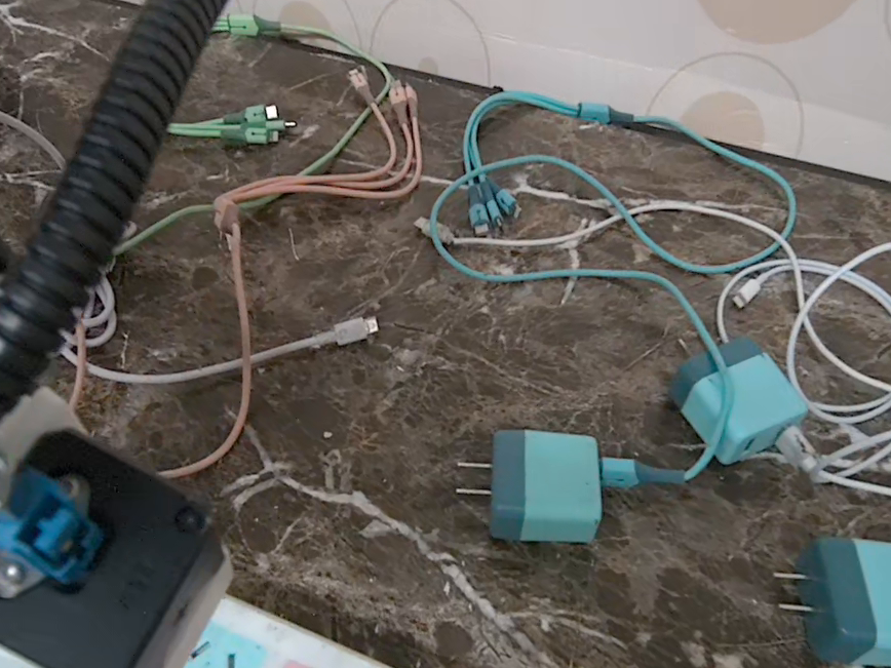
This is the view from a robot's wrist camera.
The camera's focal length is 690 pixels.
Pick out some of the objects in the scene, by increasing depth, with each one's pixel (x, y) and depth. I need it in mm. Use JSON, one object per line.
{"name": "teal charger", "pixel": [546, 486], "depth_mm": 290}
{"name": "teal charger", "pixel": [765, 403], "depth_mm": 310}
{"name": "teal charging cable", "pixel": [492, 206], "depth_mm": 414}
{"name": "green charging cable", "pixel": [261, 124], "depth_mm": 468}

